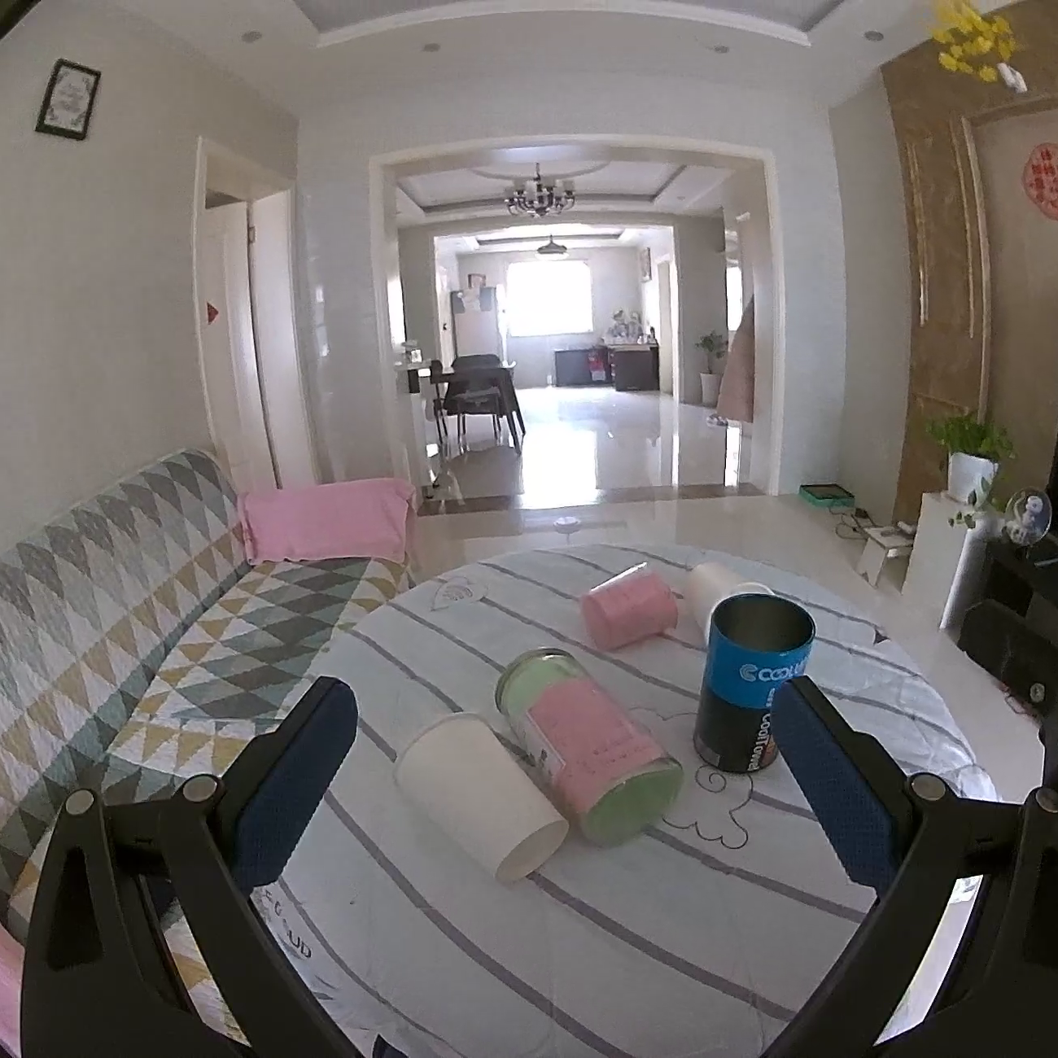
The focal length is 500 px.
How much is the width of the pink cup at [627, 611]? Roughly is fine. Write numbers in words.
Three inches.
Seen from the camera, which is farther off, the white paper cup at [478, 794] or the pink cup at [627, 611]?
The pink cup.
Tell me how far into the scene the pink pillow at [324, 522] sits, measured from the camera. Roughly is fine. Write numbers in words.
Fifty-six inches.
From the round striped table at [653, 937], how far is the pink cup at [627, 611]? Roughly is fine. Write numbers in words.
Eleven inches.
